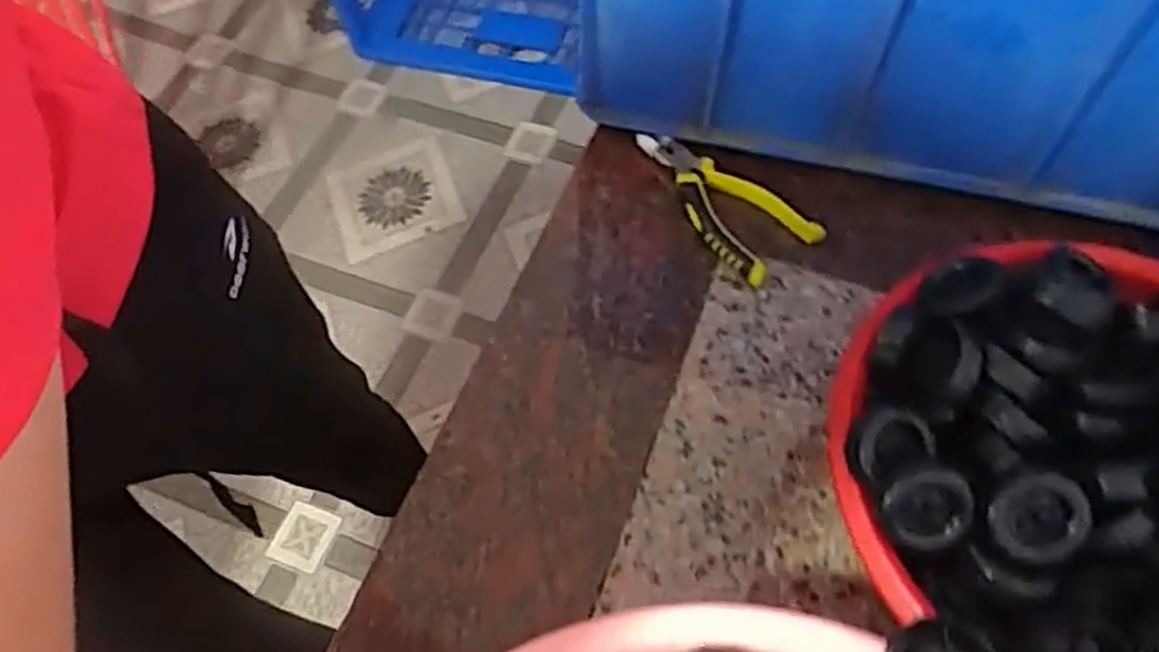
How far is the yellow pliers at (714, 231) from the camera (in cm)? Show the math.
Edges: (644, 134), (809, 244)
True size across the view ~ 15.7 cm
Apparent size = sqrt((809 - 644)**2 + (244 - 134)**2) = 198 px
Focal length ~ 840 px
Distance from the camera = focal length * true size / apparent size = 840 * 15.7 / 198 = 66.6 cm
